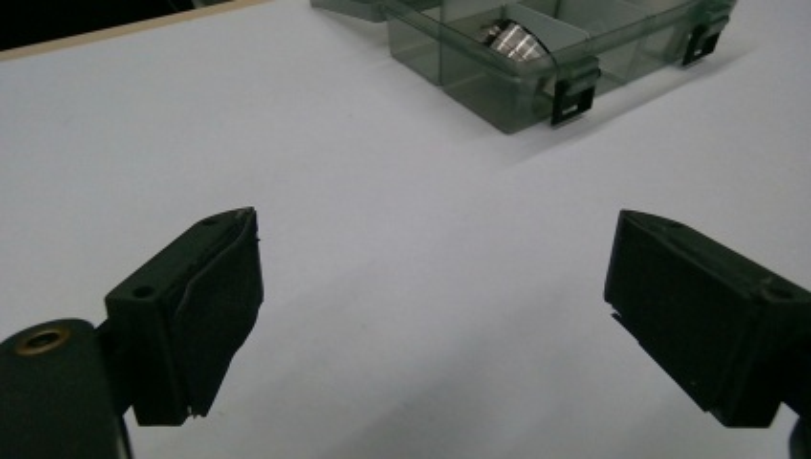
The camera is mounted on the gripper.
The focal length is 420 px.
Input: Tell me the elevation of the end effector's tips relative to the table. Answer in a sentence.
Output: To bring its tips level with the table, the hand must descend 4.1 centimetres.
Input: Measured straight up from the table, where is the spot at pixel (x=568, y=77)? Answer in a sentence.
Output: Measured up from the table, the spot at pixel (x=568, y=77) is at 2.8 centimetres.
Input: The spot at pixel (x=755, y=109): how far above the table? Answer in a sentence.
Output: Relative to the table, the height of the spot at pixel (x=755, y=109) is 0.0 centimetres.
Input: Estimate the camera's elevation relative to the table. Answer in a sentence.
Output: The camera is 12.9 centimetres above the table.
